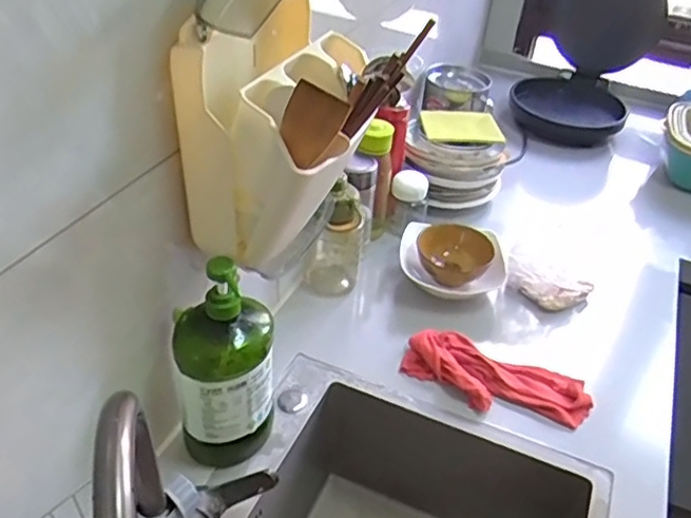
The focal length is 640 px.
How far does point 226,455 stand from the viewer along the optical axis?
2.470 ft

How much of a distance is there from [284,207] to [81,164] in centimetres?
18.0

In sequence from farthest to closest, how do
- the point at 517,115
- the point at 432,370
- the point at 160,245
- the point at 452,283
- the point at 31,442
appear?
the point at 517,115
the point at 452,283
the point at 432,370
the point at 160,245
the point at 31,442

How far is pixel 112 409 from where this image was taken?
16.59 inches

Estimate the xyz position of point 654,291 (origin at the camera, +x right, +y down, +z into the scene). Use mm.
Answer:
(538, 57, 1085)

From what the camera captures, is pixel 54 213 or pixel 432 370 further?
pixel 432 370

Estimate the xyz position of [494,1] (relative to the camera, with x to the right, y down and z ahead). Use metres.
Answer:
(0.361, -0.623, 1.537)

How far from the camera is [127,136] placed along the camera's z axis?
57.1 centimetres

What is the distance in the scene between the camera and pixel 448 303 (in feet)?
3.381

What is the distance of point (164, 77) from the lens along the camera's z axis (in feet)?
1.871

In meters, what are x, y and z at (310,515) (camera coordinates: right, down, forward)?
(-0.052, 0.383, 0.946)

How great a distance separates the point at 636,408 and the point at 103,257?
0.981 meters

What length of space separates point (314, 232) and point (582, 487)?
472mm

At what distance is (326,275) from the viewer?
1054 mm

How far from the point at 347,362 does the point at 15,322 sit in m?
0.489

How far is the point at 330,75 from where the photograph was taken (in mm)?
647

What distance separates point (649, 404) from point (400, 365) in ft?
1.789

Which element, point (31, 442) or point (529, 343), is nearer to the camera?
point (31, 442)

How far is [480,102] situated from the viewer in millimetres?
1266

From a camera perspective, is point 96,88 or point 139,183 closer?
point 96,88

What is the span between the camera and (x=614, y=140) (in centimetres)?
151.1

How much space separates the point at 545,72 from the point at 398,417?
1.181 metres

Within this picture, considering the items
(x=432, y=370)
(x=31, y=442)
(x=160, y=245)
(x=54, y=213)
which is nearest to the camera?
(x=54, y=213)
